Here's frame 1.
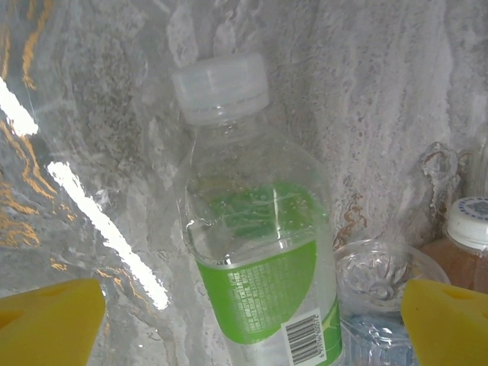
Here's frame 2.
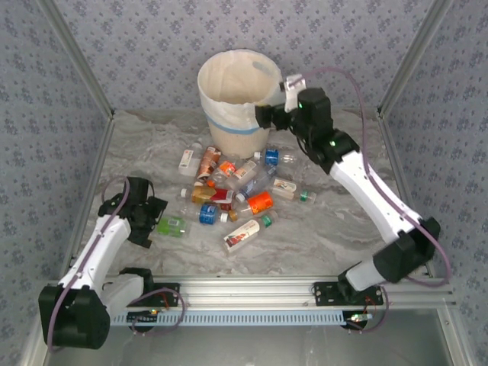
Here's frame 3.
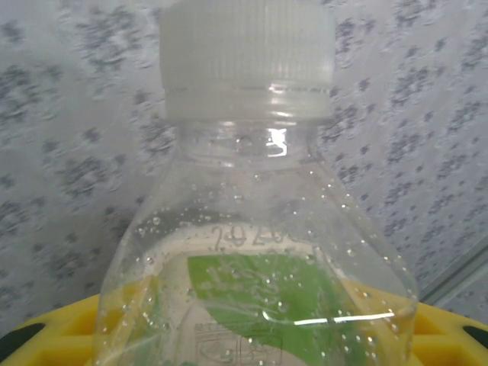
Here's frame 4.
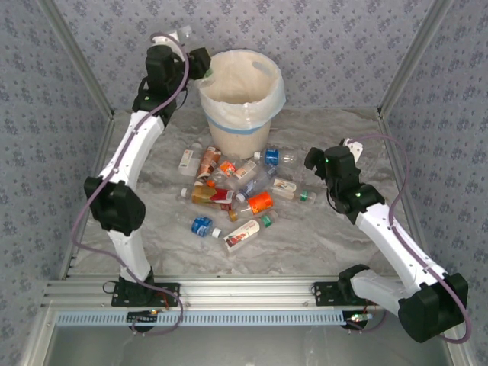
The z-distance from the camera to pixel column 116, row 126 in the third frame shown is 26cm.
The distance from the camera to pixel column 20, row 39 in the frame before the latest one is 20cm.
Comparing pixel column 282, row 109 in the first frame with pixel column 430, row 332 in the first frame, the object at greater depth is pixel column 282, row 109 in the first frame.
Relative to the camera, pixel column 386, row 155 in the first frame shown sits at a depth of 17cm.
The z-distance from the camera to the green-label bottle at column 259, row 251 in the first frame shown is 10cm.
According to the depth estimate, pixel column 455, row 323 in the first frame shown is 7cm from the camera.
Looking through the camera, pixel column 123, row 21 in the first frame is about 11cm away.
